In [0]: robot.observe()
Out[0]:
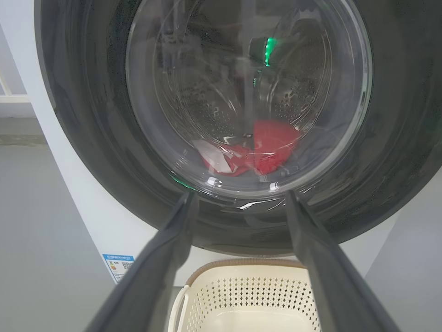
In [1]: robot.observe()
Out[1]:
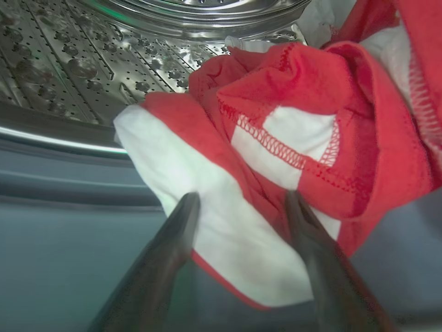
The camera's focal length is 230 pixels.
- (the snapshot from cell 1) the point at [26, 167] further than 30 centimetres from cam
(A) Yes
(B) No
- (B) No
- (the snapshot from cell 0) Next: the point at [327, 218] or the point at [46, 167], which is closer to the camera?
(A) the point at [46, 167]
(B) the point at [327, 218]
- (B) the point at [327, 218]
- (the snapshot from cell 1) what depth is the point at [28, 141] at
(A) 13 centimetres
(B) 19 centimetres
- (A) 13 centimetres
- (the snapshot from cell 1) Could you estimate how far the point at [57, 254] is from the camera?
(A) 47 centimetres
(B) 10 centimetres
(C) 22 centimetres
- (B) 10 centimetres
